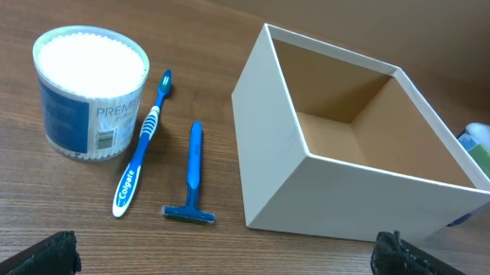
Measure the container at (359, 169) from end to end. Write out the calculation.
Actual span ≈ 22.4 cm
Endpoints: (234, 123), (464, 149)
Span in pixels = sqrt((464 - 234)^2 + (149 - 123)^2) = 231 px
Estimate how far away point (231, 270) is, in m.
0.24
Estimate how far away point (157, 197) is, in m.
0.26
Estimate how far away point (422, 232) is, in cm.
29.5
